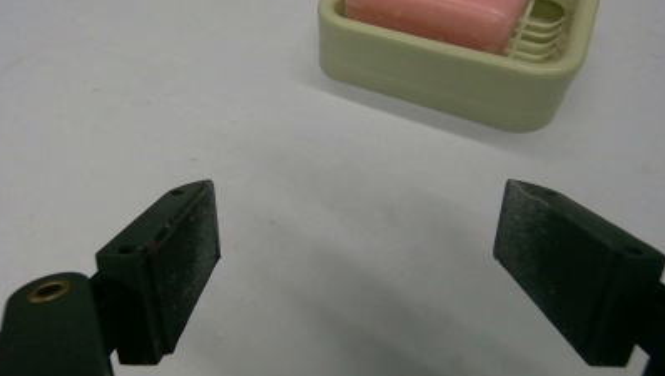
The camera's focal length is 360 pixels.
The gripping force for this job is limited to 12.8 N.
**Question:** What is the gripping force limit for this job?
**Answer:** 12.8 N

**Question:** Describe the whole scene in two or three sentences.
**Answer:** A pale green soap dish holding a pink bar of soap sits on a plain whitish surface, partly cut off by the top edge of the photo. Two dark gripper fingers come in from the left and right sides, with empty surface between them.

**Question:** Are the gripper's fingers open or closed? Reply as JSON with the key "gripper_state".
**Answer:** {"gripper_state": "open"}

**Question:** I'd like the distance from the camera to the soap at column 436, row 7. Report lengths in cm.
**Answer:** about 15.6 cm

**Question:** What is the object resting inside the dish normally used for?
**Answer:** It is used for washing hands or the body.

**Question:** More than 10 cm between the camera and pixel column 79, row 45? Write 1 for yes and 0 for no.
**Answer:** 1

